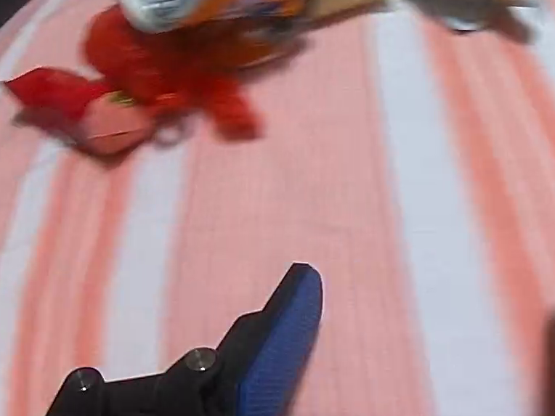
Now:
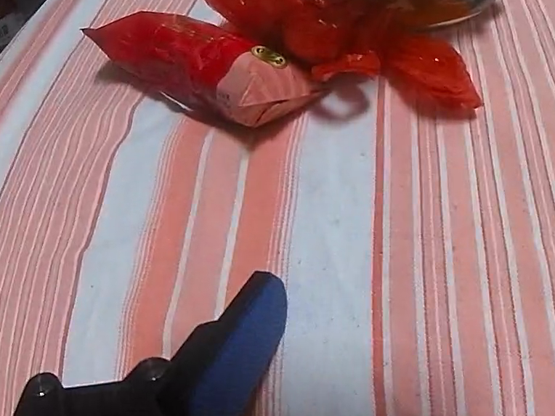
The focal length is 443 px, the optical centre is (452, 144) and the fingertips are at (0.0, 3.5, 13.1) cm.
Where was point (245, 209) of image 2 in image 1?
[99, 218]
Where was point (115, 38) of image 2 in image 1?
[23, 88]
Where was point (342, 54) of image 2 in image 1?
[158, 95]
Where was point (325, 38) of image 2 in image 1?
[152, 83]
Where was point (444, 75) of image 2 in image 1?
[239, 104]
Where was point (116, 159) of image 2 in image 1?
[21, 185]
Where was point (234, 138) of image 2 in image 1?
[97, 164]
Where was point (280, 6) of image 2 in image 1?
[120, 60]
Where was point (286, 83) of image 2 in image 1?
[130, 119]
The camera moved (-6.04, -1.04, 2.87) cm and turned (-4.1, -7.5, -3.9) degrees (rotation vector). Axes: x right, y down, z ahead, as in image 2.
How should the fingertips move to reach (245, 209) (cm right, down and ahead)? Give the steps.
Match in image 1: (99, 218)
Lens distortion: too large to triangulate
Depth ≈ 12.1 cm
Right of the camera ≈ -6.2 cm
Down from the camera ≈ 1.9 cm
From the fingertips = (right, down, depth) − fingertips = (-6.2, 1.9, 12.1) − (0.0, 3.5, 13.1) = (-6.2, -1.6, -1.0) cm
Between the fingers? no
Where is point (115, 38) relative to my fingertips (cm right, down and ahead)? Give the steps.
Match in image 1: (23, 88)
Lens distortion: too large to triangulate
Depth ≈ 14.9 cm
Right of the camera ≈ -14.8 cm
Down from the camera ≈ -4.7 cm
From the fingertips = (right, down, depth) − fingertips = (-14.8, -4.7, 14.9) − (0.0, 3.5, 13.1) = (-14.8, -8.2, 1.8) cm
Between the fingers? no
